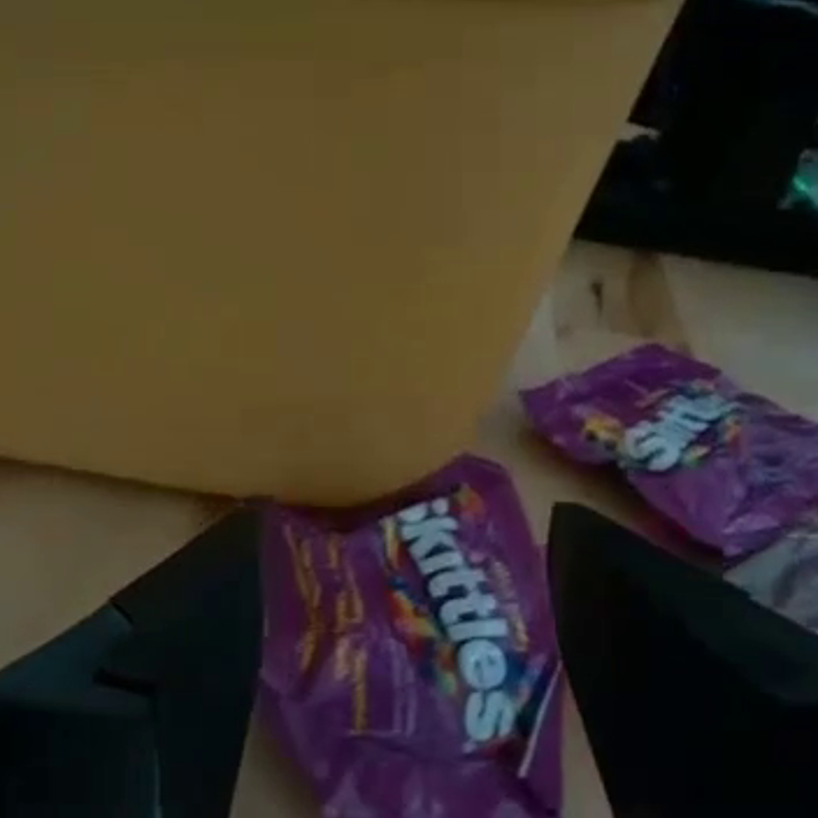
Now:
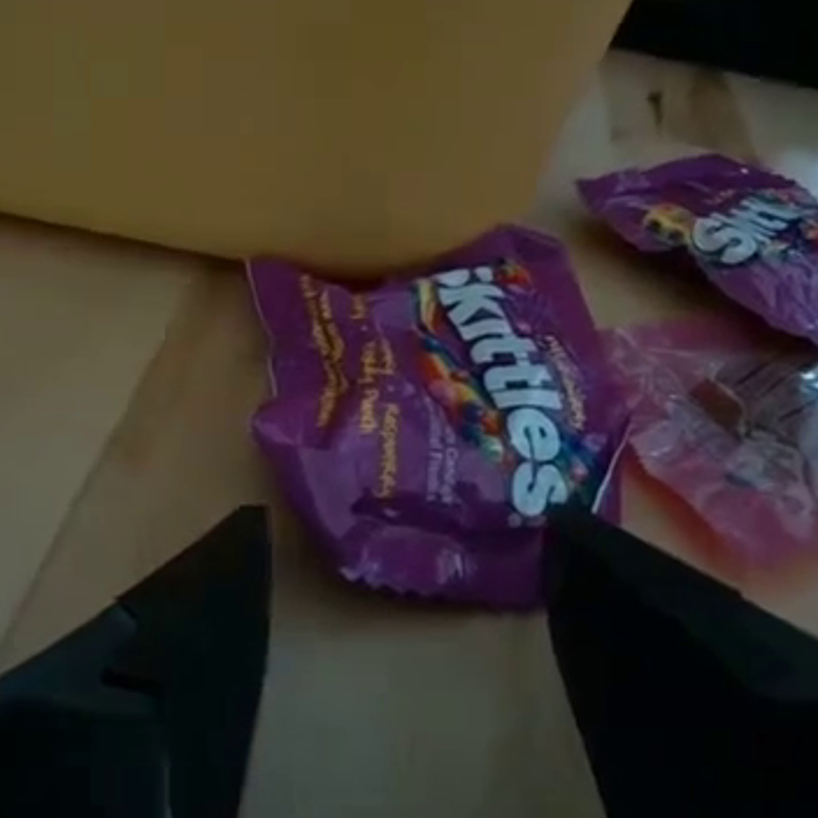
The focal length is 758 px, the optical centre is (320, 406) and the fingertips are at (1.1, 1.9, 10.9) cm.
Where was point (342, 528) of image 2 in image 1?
[322, 770]
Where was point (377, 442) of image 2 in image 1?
[349, 687]
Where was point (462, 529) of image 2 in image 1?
[424, 759]
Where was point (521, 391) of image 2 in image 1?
[472, 623]
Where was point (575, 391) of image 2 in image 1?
[519, 615]
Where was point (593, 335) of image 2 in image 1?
[535, 558]
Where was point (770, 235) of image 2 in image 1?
[691, 440]
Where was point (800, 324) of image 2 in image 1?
[717, 532]
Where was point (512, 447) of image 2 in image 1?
[464, 679]
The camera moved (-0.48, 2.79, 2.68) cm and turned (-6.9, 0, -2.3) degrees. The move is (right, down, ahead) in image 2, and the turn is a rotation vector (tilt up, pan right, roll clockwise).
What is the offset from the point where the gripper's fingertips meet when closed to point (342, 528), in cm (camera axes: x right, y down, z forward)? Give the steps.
Match in image 1: (322, 770)
Lens distortion: small
Corrected for the turn = (322, 770) rotated by (6.9, 0, 2.3) degrees = (310, 663)
Parallax in y = 663 − 528 = 135 px
Pixels from centre = 663 − 406 = 257 px
Depth = (focal length × move down − pixels from centre × move ahead) / parallax = (758 × 2.79 − 257 × 2.68) / 135 = (2114.82 − 688.76) / 135 = 1426.06 / 135 = 10.6 cm
Right of the camera = (x − centre x) × depth / focal length = (342 − 320) × 10.6 / 758 = 0.3 cm
Down from the camera = (y − centre y) × depth / focal length = (528 − 406) × 10.6 / 758 = 1.7 cm
Offset = (right, down, depth) − fingertips = (0.3, 1.7, 10.6) − (1.1, 1.9, 10.9) = (-0.8, -0.2, -0.3) cm
Between the fingers? yes
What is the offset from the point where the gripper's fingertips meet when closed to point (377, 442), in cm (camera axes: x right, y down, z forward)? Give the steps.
Match in image 1: (349, 687)
Lens distortion: small
Corrected for the turn = (349, 687) rotated by (6.9, 0, 2.3) degrees = (339, 588)
Parallax in y = 588 − 442 = 146 px
Pixels from centre = 588 − 406 = 182 px
Depth = (focal length × move down − pixels from centre × move ahead) / parallax = (758 × 2.79 − 182 × 2.68) / 146 = (2114.82 − 487.76) / 146 = 1627.06 / 146 = 11.1 cm
Right of the camera = (x − centre x) × depth / focal length = (377 − 320) × 11.1 / 758 = 0.8 cm
Down from the camera = (y − centre y) × depth / focal length = (442 − 406) × 11.1 / 758 = 0.5 cm
Offset = (right, down, depth) − fingertips = (0.8, 0.5, 11.1) − (1.1, 1.9, 10.9) = (-0.3, -1.4, 0.2) cm
Between the fingers? maybe
